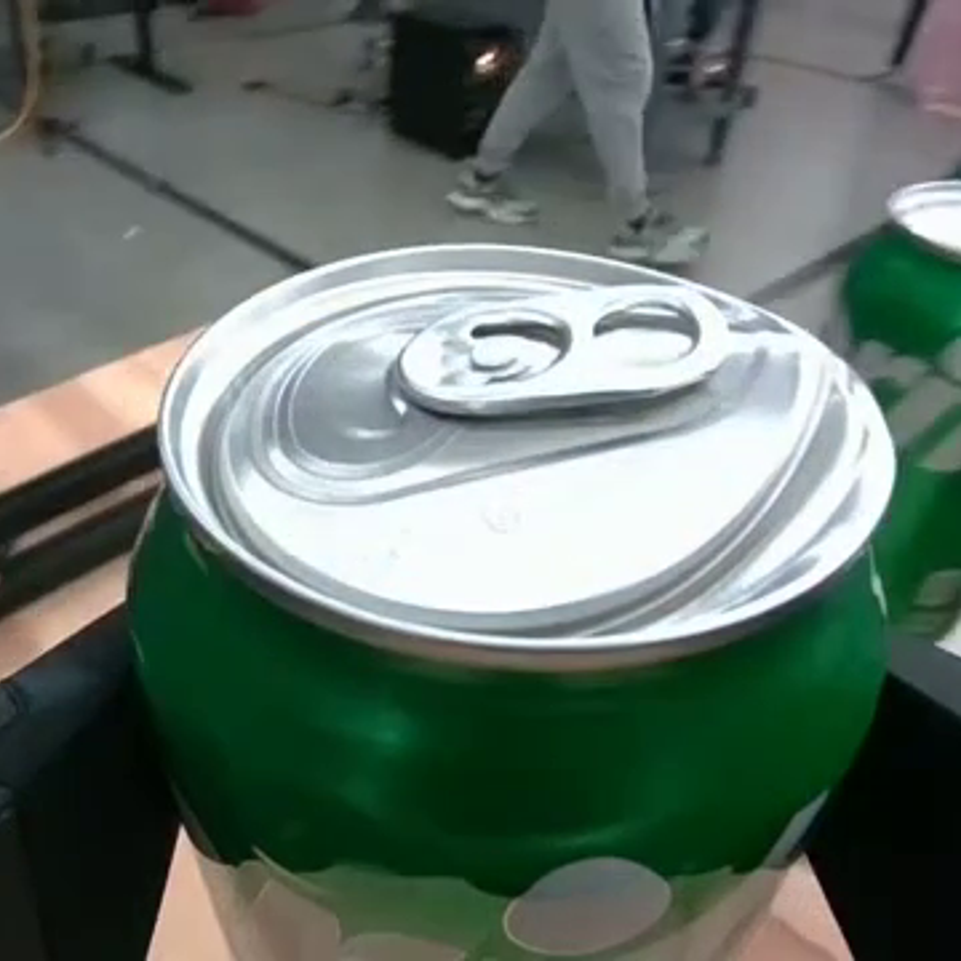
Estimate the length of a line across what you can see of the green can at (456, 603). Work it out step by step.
Actual size ≈ 6.6 cm
Opposite edges: (129, 603), (884, 603)
Size in the image = 884 - 129 = 755 px
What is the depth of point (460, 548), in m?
0.061
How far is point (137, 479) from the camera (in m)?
0.536
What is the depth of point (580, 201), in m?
3.001
